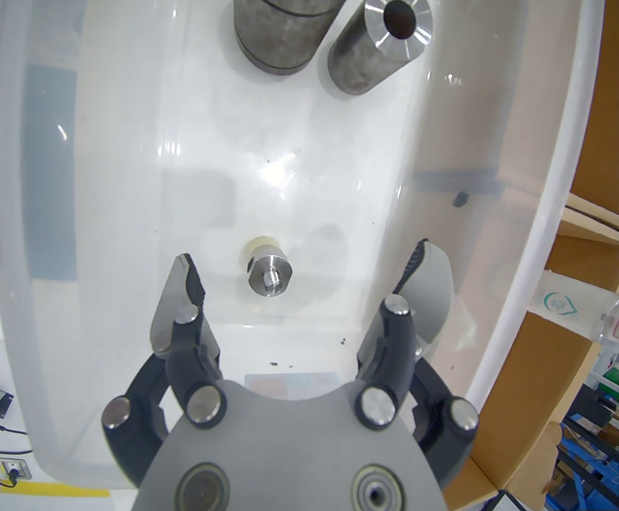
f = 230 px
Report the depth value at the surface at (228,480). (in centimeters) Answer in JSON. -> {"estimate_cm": 4.5}
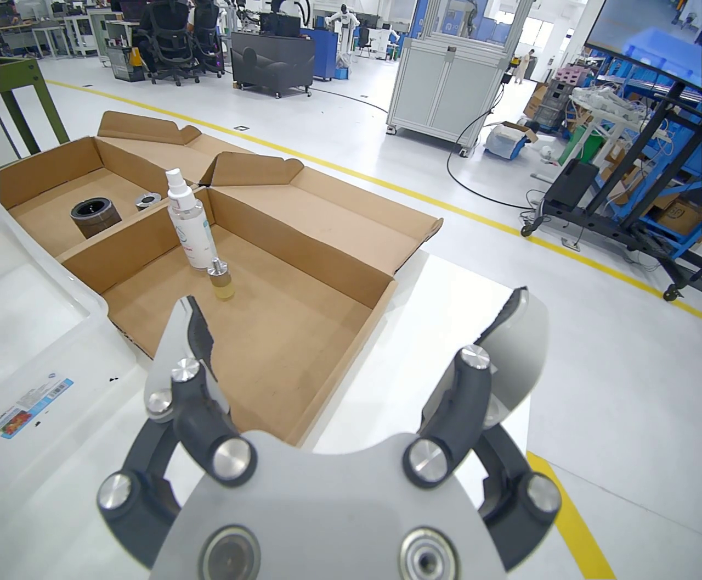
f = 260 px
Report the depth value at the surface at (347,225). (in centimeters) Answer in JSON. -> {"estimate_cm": 43.7}
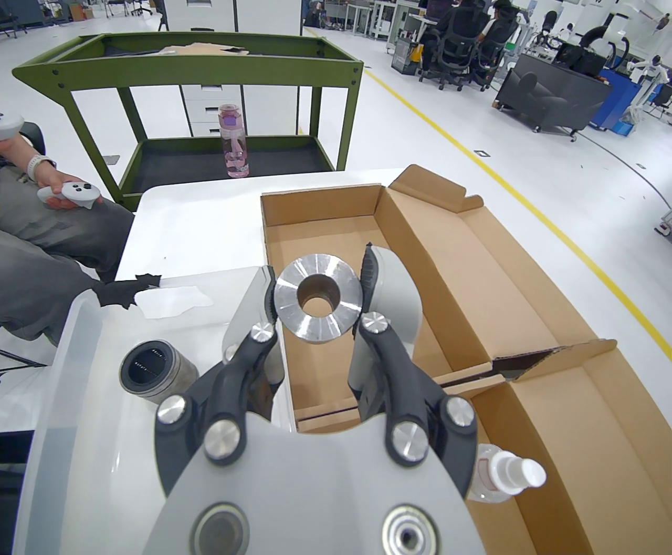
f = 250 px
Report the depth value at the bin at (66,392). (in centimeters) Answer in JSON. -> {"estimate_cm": 19.8}
